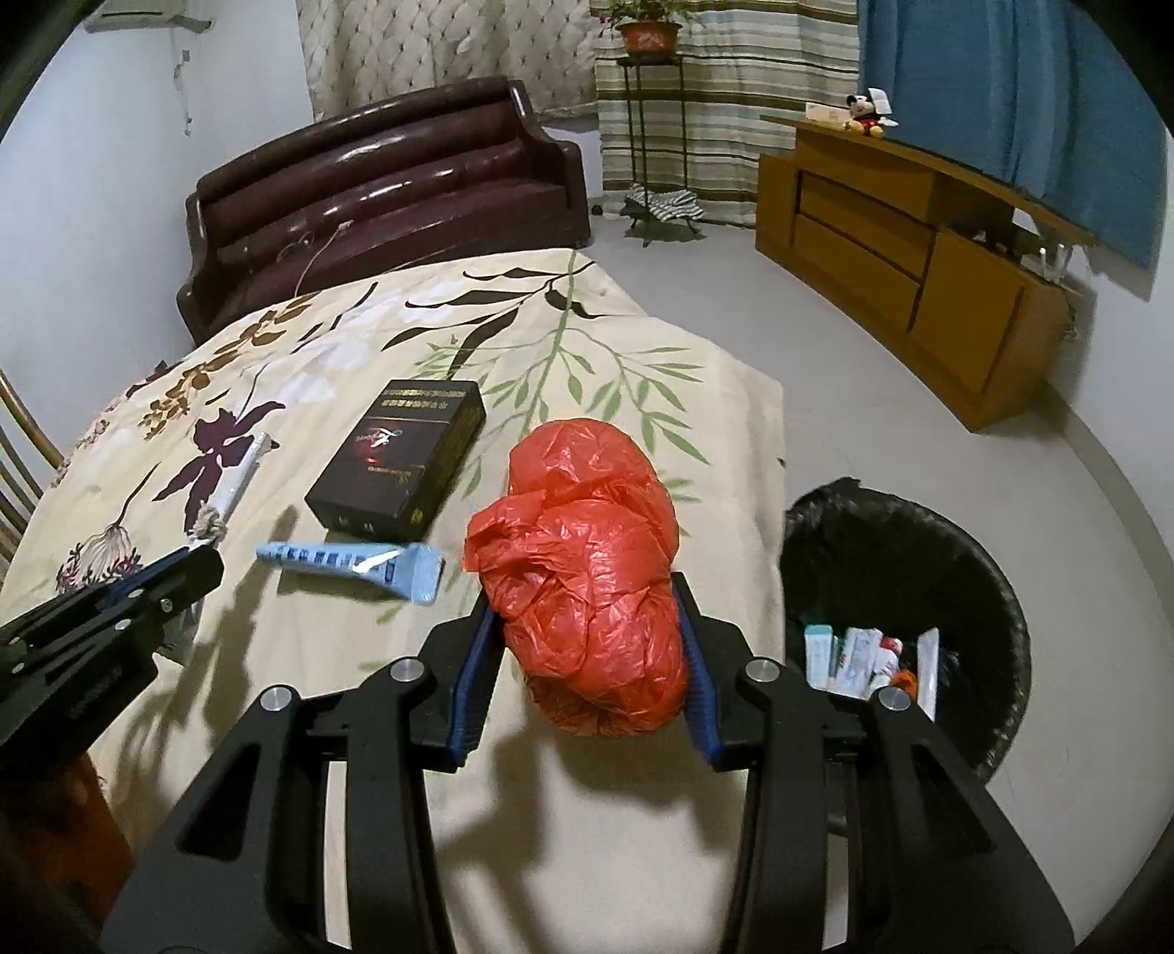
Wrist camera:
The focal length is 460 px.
Q1. Can you see whether the black bin at 866,558 or the black box at 385,485 is farther from the camera? Answer in a sentence.
A1. Of the black bin at 866,558 and the black box at 385,485, the one sitting further away is the black bin.

Q2. Teleop here, how wide is the red bag at 572,558 so I can set the jaws? Give it in metres. Tell me briefly.
A2. The red bag at 572,558 is roughly 0.041 metres across.

Q3. I'd like to know the distance between the black box at 385,485 and the red bag at 572,558. Give it in metres. Answer in a sentence.
A3. The red bag at 572,558 lies at a distance from the black box at 385,485 of about 0.113 metres.

